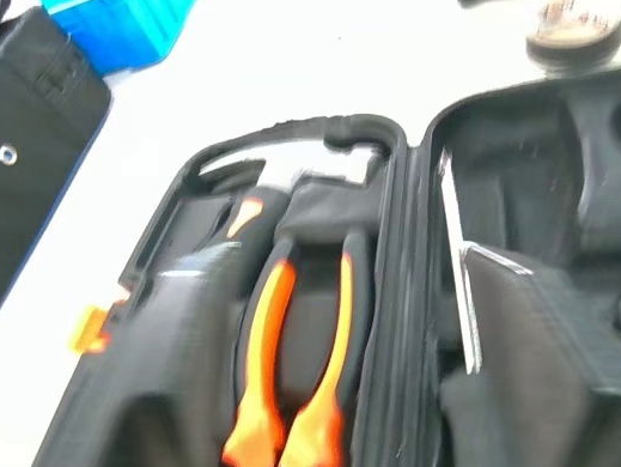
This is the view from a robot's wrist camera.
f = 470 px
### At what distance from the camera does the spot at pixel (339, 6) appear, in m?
0.415

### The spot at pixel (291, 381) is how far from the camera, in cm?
18.1

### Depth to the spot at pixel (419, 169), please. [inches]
8.5

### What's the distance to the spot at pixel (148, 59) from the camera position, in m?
0.487

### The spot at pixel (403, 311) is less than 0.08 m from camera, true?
No

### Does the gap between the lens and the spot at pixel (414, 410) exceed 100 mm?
Yes

